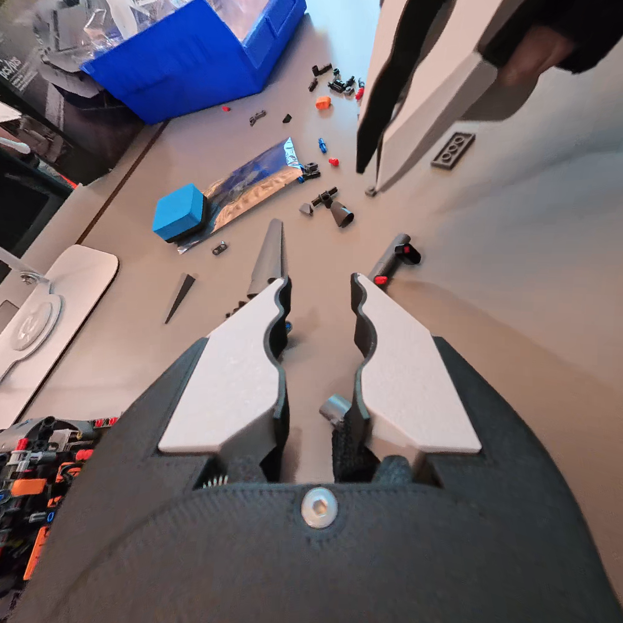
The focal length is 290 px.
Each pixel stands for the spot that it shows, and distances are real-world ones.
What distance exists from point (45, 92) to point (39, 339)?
35.8 cm

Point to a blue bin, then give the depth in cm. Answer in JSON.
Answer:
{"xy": [187, 54], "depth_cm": 35.7}

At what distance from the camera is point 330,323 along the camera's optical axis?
0.623ft

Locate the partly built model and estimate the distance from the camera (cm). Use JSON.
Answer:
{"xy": [16, 485], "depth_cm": 17.8}

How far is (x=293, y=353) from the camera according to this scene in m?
0.193

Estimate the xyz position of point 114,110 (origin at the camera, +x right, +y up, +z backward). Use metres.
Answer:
(-0.325, 0.334, -0.486)

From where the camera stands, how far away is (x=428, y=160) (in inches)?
8.28

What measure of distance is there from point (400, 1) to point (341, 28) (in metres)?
0.335

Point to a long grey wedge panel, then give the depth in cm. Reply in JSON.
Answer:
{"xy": [270, 258], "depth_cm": 22.8}

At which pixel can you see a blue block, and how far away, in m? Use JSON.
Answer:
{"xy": [179, 210], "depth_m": 0.288}

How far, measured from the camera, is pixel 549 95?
18.7 cm

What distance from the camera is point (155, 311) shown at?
10.99 inches

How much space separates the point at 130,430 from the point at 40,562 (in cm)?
2.3

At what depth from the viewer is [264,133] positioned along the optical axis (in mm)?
331

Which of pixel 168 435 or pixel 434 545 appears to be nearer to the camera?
pixel 434 545

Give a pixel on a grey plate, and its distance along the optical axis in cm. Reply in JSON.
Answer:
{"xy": [453, 150], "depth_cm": 20.0}

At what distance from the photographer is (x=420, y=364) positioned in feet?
0.268

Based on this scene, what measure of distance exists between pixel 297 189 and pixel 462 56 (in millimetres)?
182

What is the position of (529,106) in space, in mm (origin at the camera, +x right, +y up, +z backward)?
(151, 142, -191)

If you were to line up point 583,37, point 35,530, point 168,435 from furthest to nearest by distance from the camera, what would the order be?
point 35,530, point 583,37, point 168,435

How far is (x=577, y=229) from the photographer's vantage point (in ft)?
0.483

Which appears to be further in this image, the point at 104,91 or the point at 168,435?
the point at 104,91
